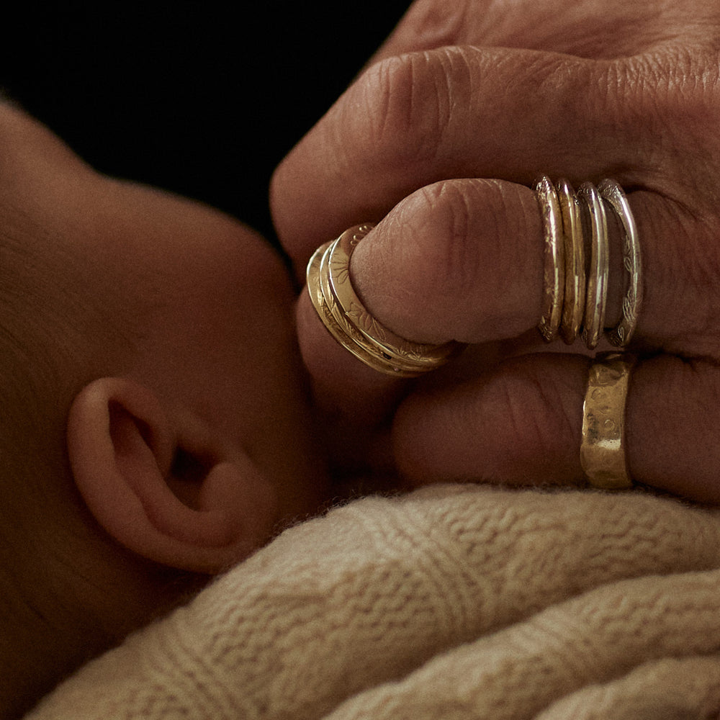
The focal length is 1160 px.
What's the real length of the thin gold band at pixel (628,262), longest dimension?
2.1 centimetres

The gold ring at pixel (586,262), length end to end?
2.1 centimetres

Find the depth of the thin gold band at pixel (628,262).
15.0 centimetres

Measure the straight-line distance from the gold ring at pixel (586,262) to the thin gold band at pixel (628,262).
0.6 centimetres

